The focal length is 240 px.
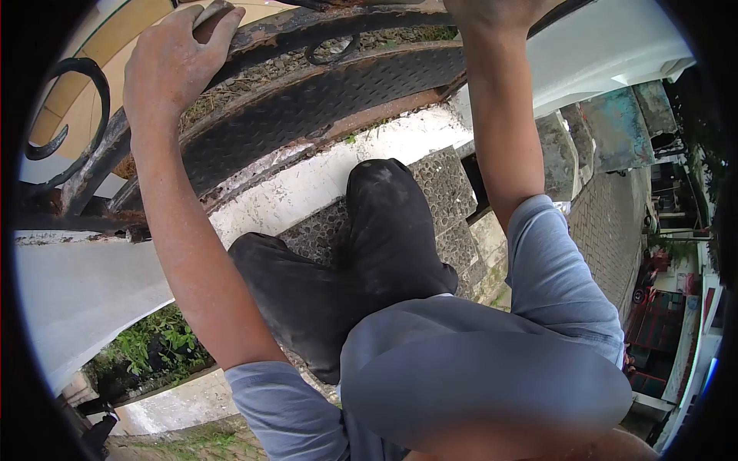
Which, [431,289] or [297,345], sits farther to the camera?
[431,289]

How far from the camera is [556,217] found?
21.3cm

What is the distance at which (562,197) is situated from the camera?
156.4 cm

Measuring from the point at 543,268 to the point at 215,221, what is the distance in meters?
0.649

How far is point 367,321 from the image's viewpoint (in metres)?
0.420

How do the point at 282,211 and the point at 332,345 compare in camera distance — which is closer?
the point at 332,345

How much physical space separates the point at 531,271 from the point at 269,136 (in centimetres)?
43.7

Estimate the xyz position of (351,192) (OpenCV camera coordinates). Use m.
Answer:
(-0.054, -0.083, 0.507)

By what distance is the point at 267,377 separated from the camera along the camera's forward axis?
0.172m

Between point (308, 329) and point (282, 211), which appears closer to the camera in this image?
point (308, 329)

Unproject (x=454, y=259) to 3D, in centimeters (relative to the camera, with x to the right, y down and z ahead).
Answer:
(33.0, 12.0, 96.0)

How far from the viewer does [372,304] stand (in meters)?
0.459

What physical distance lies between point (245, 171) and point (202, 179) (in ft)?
0.515

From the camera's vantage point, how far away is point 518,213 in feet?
0.783

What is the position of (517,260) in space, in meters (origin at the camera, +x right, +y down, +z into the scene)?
(0.168, 0.036, 0.243)

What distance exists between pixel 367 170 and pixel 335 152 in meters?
0.145

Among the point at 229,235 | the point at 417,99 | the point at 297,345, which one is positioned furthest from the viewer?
the point at 417,99

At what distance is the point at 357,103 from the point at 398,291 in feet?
1.307

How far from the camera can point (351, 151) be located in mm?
590

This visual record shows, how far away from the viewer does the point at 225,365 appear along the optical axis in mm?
164

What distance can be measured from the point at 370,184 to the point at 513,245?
1.017ft

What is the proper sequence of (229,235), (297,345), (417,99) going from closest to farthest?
(297,345)
(229,235)
(417,99)

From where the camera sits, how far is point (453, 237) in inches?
37.56
